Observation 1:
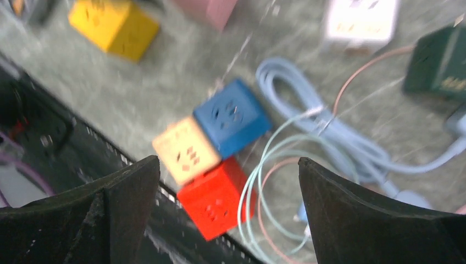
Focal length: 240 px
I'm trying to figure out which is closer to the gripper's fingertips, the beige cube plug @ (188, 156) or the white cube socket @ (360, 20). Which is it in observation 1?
the beige cube plug
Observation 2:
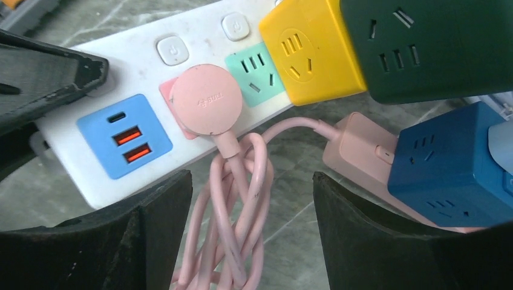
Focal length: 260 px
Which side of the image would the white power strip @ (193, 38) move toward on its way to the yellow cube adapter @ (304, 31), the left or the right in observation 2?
right
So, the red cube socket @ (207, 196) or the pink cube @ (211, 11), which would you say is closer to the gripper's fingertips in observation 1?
the red cube socket
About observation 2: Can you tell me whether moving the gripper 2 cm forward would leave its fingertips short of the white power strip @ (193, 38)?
yes
